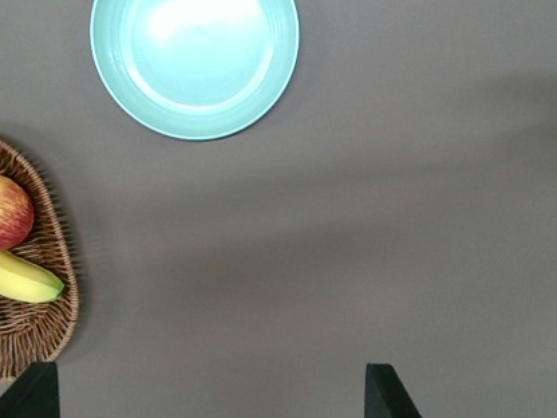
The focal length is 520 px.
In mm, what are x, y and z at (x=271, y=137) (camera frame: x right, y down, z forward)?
(-8, -74, 531)

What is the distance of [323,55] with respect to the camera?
1.687 ft

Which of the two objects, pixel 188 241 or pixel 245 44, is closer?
pixel 245 44

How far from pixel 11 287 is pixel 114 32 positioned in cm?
27.1

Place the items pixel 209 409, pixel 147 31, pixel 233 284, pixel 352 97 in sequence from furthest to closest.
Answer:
pixel 209 409 > pixel 233 284 > pixel 352 97 > pixel 147 31

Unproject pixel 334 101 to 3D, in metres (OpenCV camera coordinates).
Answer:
(0.056, -0.110, 0.526)

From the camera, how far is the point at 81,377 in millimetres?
585

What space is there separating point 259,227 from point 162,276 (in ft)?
0.387

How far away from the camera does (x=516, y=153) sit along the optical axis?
552 mm

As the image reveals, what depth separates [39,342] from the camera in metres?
0.546

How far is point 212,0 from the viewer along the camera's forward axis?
48.8 cm

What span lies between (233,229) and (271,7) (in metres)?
0.229

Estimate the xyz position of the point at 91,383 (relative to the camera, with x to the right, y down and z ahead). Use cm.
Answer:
(-21.3, 19.8, 58.8)

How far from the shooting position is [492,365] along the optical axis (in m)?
0.613

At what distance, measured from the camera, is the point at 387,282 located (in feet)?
1.900

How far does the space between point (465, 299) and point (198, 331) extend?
29.6 centimetres

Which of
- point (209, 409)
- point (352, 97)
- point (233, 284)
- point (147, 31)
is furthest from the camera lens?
point (209, 409)

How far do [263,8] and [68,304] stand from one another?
35.9 centimetres

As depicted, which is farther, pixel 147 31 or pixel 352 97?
pixel 352 97

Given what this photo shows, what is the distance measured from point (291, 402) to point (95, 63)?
0.430m

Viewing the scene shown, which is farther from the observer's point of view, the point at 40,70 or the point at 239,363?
the point at 239,363

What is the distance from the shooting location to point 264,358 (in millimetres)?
593

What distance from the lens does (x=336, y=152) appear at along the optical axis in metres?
0.539
